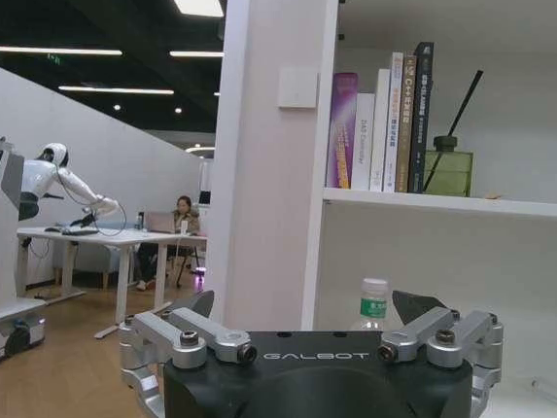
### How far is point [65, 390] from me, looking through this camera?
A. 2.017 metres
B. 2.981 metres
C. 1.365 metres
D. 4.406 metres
A. 2.017 metres

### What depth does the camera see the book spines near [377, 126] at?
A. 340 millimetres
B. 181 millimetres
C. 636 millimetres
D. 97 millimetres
C. 636 millimetres

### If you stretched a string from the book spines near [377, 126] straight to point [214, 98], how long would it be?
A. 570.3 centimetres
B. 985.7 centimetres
A. 570.3 centimetres

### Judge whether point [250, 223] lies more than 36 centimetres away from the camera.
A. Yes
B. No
A. Yes

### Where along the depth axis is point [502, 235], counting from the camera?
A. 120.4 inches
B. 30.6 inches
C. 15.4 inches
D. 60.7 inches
B. 30.6 inches

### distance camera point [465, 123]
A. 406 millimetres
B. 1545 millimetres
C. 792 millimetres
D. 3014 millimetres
C. 792 millimetres

